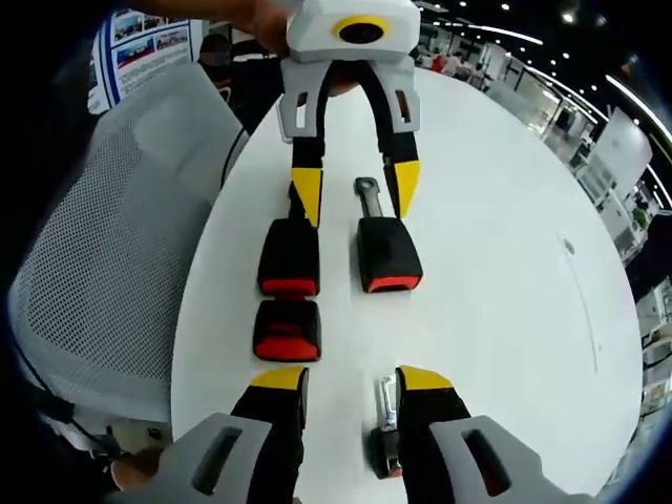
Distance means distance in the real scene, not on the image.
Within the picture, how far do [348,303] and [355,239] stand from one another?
0.238 feet

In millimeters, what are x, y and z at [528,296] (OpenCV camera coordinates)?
(255, 52, 224)

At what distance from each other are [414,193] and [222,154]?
314 millimetres

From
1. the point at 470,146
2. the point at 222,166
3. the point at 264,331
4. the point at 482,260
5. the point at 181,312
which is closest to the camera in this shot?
the point at 264,331

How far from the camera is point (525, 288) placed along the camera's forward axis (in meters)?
0.230

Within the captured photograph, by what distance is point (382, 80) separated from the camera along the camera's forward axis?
0.409 ft

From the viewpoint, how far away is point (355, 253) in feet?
0.757

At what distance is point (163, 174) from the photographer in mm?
202

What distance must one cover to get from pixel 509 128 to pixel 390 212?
0.852 meters

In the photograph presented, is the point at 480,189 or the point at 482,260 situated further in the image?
the point at 480,189

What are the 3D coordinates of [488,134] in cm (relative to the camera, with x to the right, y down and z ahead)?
(43.1, -36.7, 47.9)

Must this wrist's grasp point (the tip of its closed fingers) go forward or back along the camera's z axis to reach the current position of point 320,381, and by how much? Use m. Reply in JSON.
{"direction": "forward", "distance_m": 0.040}

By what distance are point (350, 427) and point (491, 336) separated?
0.174 metres

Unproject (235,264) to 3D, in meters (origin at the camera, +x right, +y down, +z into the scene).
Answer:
(-0.112, 0.005, 0.212)

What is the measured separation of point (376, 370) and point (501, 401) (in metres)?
0.154

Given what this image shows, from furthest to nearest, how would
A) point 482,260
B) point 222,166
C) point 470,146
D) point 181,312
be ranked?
point 470,146 > point 222,166 > point 482,260 > point 181,312

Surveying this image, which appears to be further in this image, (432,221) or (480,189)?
(480,189)

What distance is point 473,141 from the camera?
1.399 feet

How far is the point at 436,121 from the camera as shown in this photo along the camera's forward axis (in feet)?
1.495

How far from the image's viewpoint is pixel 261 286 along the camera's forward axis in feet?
0.579

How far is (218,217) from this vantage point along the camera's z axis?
24.2 cm

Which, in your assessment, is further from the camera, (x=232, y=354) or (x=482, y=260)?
(x=482, y=260)

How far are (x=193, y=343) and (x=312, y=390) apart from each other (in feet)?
0.393

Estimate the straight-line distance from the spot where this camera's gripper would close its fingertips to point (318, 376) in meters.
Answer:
0.061

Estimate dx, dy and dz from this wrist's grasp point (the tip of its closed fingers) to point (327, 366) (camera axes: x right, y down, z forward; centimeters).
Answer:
(-1.8, 3.0, 4.7)

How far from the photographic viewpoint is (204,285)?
7.74 inches

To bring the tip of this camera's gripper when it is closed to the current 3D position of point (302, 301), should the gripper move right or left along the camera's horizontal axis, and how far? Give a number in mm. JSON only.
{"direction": "left", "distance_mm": 37}
